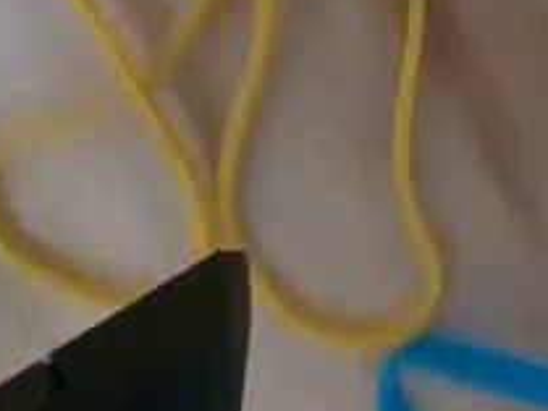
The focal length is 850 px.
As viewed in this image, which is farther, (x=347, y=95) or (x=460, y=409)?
(x=460, y=409)

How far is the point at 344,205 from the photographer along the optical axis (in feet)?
0.410

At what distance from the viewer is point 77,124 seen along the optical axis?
0.129 meters

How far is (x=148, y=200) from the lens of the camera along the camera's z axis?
0.436 feet

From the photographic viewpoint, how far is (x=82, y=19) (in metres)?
0.119

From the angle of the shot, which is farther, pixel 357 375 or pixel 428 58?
pixel 357 375

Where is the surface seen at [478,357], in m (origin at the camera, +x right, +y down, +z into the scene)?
(0.032, 0.024, 0.133)

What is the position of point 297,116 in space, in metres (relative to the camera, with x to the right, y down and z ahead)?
(0.004, -0.013, 0.119)

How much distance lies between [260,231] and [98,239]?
1.05 inches

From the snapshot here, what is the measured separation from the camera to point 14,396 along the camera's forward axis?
7.2 centimetres

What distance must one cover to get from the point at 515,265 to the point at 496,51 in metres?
0.034

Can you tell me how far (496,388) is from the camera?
13.5 cm

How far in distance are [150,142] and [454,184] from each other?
1.76 inches

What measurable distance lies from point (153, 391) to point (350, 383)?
2.83 inches

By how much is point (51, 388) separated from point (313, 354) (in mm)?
73

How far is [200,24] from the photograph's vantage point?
116 mm

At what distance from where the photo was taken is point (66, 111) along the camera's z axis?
0.129 m

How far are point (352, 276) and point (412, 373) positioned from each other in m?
0.020

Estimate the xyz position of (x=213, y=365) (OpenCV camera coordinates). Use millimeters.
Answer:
(-6, 17, 92)

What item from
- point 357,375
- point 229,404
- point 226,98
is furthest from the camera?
point 357,375

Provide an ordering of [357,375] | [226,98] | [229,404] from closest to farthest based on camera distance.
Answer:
1. [229,404]
2. [226,98]
3. [357,375]

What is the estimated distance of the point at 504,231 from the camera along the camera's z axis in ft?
0.397
